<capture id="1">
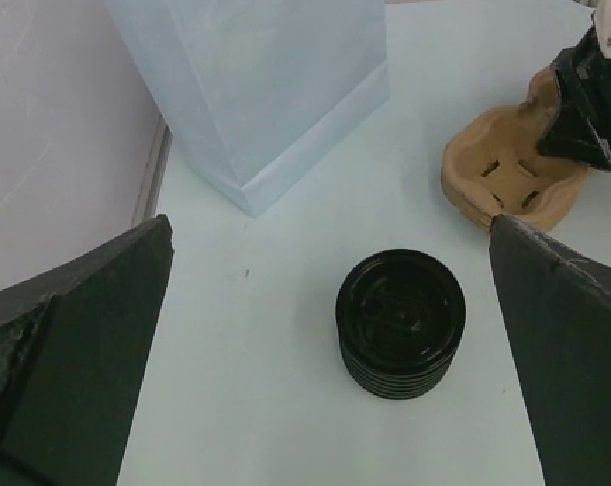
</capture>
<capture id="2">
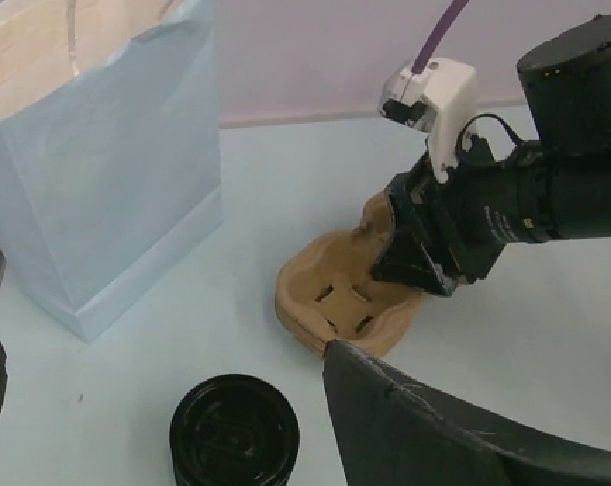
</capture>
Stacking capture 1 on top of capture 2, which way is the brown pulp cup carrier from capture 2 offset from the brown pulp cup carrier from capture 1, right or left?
left
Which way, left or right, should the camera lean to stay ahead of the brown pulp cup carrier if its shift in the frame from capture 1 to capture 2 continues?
left
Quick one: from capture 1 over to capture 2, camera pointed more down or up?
up
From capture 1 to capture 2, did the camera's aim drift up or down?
up
